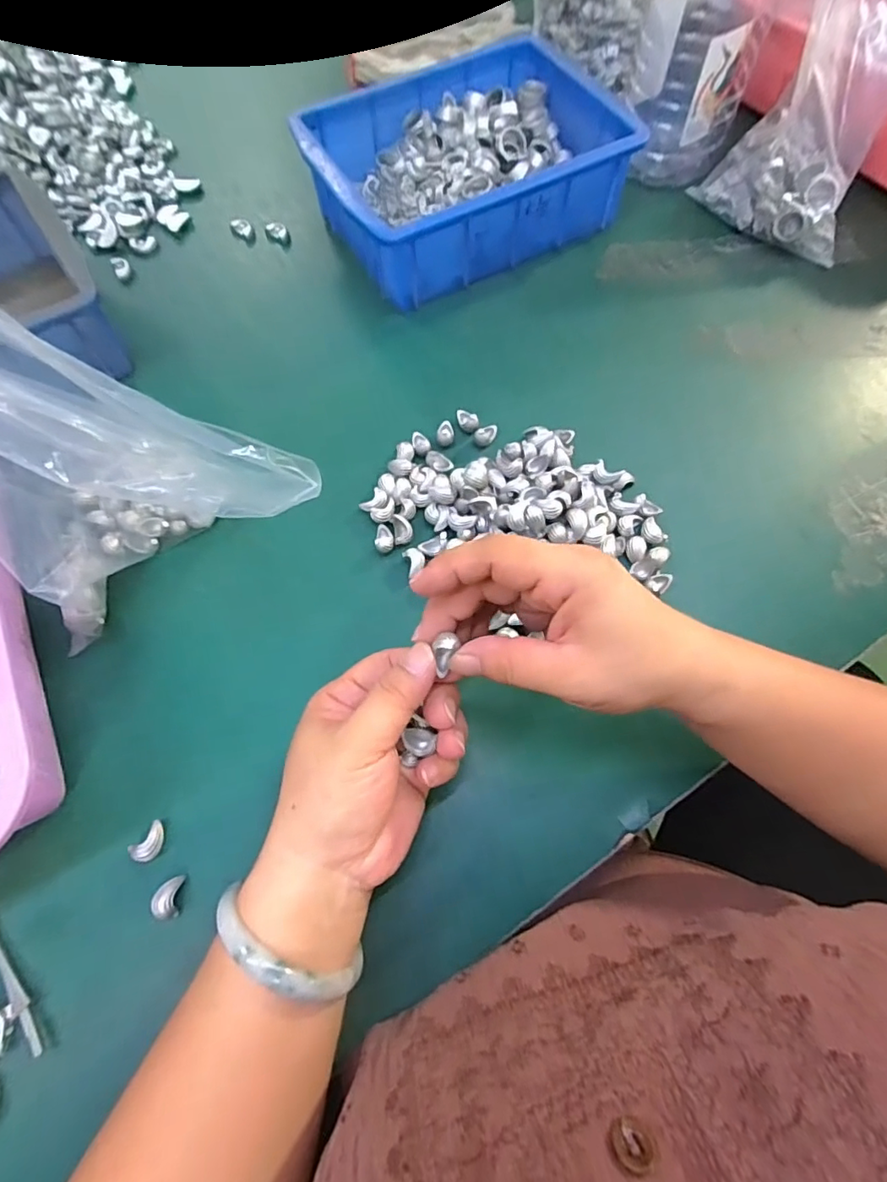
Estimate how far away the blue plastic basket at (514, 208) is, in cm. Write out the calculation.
Opposite edges: (326, 222), (628, 108)
True size ~ 27.4 cm
Apparent size = sqrt((628 - 326)**2 + (222 - 108)**2) = 323 px
Focal length ~ 540 px
Distance from the camera = focal length * true size / apparent size = 540 * 27.4 / 323 = 45.8 cm
